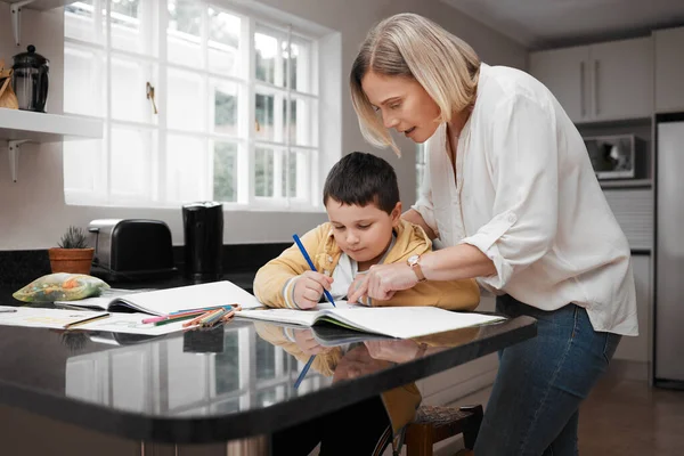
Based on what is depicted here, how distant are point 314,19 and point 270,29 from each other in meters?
0.22

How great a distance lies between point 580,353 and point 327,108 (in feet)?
8.11

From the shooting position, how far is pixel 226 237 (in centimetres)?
294

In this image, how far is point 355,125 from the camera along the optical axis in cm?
360

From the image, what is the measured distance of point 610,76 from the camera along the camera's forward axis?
5.00 m

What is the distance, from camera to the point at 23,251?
2121 millimetres

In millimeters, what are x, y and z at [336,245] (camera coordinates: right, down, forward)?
(-12, 41, 1587)

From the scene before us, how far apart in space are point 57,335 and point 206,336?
0.73 feet

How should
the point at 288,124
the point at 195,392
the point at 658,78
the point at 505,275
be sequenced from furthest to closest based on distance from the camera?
the point at 658,78
the point at 288,124
the point at 505,275
the point at 195,392

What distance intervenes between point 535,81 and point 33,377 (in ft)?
3.28

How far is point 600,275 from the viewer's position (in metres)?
1.32

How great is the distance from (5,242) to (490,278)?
1588 millimetres

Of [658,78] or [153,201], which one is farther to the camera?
[658,78]

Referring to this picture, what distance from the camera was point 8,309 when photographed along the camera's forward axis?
1345 mm

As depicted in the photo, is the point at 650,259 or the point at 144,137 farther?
the point at 650,259

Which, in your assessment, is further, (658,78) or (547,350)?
(658,78)

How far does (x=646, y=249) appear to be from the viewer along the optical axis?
15.7 feet

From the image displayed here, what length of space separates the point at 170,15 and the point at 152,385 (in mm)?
2482

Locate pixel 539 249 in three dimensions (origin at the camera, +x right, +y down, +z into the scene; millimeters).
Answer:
(349, 37, 1196)

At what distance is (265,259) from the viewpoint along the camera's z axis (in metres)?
3.05

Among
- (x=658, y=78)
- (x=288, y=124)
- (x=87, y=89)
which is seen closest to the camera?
(x=87, y=89)

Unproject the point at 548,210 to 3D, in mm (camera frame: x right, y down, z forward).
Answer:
(364, -31, 1193)

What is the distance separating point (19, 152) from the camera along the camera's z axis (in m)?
2.14
